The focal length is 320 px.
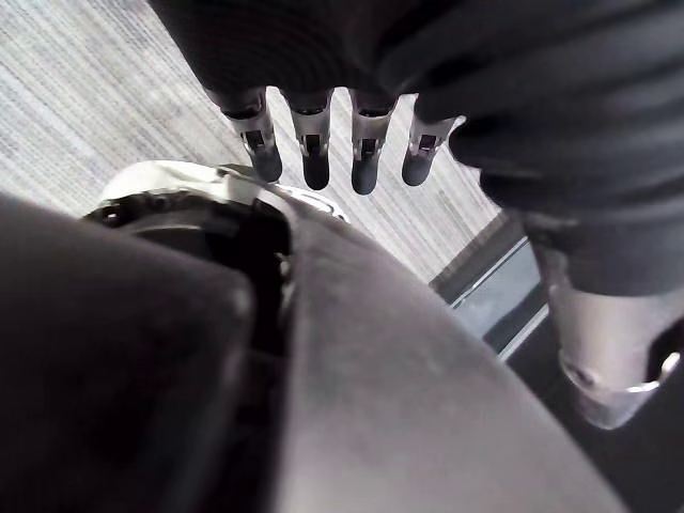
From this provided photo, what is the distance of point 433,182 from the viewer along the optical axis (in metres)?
0.671

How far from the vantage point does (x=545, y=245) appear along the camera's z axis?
0.248 ft

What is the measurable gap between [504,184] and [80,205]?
24.80 inches

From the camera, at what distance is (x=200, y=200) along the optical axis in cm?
17.8

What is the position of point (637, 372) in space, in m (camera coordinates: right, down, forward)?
(0.079, 0.029, 0.090)

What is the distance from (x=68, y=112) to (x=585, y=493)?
26.44 inches

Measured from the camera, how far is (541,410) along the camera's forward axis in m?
0.068

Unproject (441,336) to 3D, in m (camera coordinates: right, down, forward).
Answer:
(0.019, 0.015, 0.069)

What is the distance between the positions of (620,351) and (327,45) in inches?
4.06

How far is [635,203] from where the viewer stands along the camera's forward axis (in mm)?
58

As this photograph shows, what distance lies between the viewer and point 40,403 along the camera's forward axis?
38 mm

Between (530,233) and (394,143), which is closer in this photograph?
(530,233)

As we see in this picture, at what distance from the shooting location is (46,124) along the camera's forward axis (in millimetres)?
472

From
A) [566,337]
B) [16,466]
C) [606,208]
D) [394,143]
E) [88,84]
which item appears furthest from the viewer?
[394,143]

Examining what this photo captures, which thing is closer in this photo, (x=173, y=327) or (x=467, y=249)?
(x=173, y=327)

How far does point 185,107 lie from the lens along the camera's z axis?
516 mm

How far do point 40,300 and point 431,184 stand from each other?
0.686 m

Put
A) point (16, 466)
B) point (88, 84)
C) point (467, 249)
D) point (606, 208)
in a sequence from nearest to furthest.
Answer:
point (16, 466) → point (606, 208) → point (88, 84) → point (467, 249)

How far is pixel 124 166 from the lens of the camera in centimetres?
51.2

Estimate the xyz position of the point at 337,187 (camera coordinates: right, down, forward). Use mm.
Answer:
(-26, -151, 623)

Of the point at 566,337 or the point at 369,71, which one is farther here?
the point at 566,337

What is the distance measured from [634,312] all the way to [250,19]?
104 millimetres
